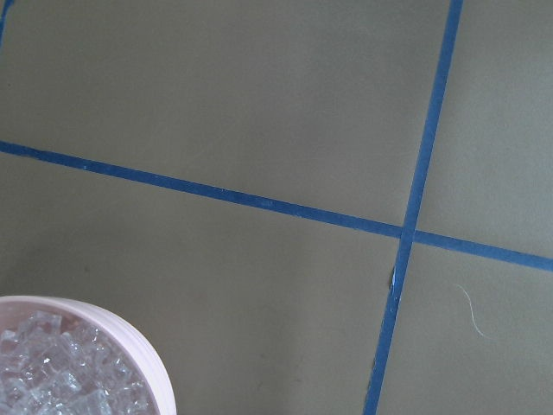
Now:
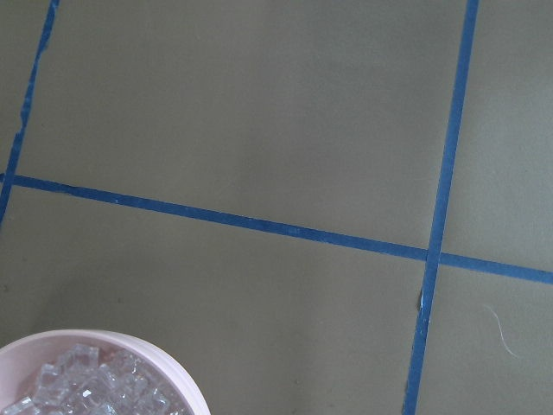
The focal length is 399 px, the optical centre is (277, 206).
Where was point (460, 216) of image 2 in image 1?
[438, 194]
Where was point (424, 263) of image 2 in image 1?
[398, 240]
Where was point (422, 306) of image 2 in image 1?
[394, 284]
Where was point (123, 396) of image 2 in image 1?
[83, 364]
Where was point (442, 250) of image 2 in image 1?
[417, 228]
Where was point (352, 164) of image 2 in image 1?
[329, 136]
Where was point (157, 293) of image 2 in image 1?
[125, 263]
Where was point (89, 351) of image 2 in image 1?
[52, 319]
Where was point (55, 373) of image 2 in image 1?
[16, 339]
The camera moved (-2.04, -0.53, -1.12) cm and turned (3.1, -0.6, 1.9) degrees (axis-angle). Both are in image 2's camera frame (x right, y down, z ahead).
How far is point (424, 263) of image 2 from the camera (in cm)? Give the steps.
Same point in image 1: (398, 240)
Lens distortion: small
With the camera's turn undone = (398, 240) rotated by (-3.1, 0.6, -1.9) degrees = (405, 258)
Shift in x = 405 − 424 = -19 px
Pixels from centre = 405 − 277 = 128 px
Depth = (focal length × move right − pixels from centre × move ahead) / shift = (399 × (-2.04) − 128 × (-1.12)) / (-19) = (-813.96 − (-143.36)) / (-19) = -670.6 / (-19) = 35.3 cm
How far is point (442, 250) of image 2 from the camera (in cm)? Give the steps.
Same point in image 1: (417, 228)
Lens distortion: small
With the camera's turn undone = (417, 228) rotated by (-3.1, 0.6, -1.9) degrees = (423, 245)
Shift in x = 423 − 442 = -19 px
Pixels from centre = 423 − 277 = 146 px
Depth = (focal length × move right − pixels from centre × move ahead) / shift = (399 × (-2.04) − 146 × (-1.12)) / (-19) = (-813.96 − (-163.52)) / (-19) = -650.44 / (-19) = 34.2 cm
